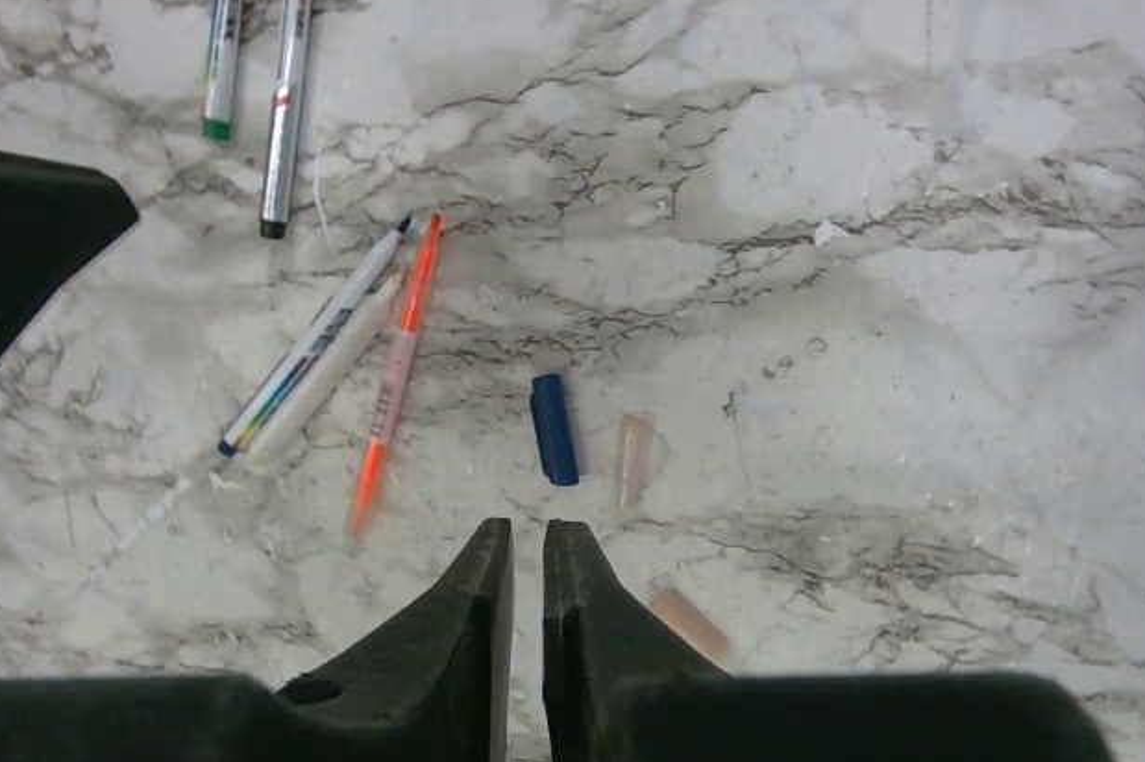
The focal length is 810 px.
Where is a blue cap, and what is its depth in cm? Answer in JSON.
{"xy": [555, 430], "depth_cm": 29.9}
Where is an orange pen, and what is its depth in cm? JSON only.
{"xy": [391, 381], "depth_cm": 31.4}
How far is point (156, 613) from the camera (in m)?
0.391
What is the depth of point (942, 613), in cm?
27.9
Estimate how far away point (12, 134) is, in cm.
35.8
